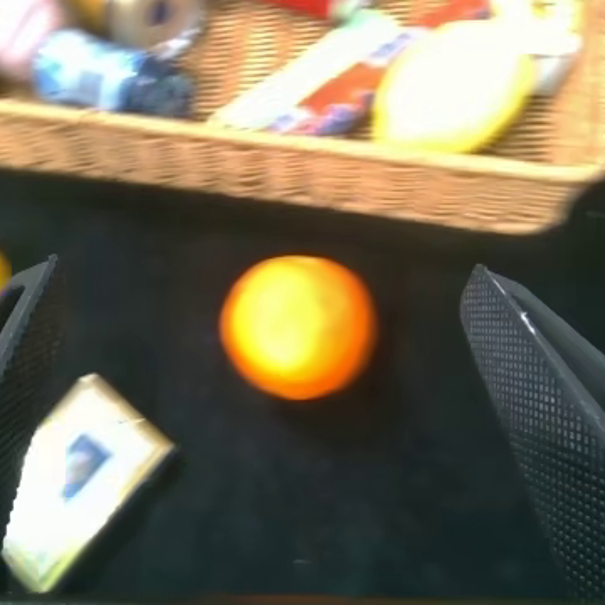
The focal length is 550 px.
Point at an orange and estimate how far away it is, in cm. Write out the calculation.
Location: (299, 316)
Edge pixels: (220, 327), (375, 327)
Size in the image = 375 - 220 = 155 px
Actual size ≈ 7.4 cm
Depth = focal length · actual size / size in the image = 550 · 7.4 / 155 = 26.3 cm
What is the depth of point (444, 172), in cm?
27.2
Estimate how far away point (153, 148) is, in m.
0.309
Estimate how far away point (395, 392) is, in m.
0.296
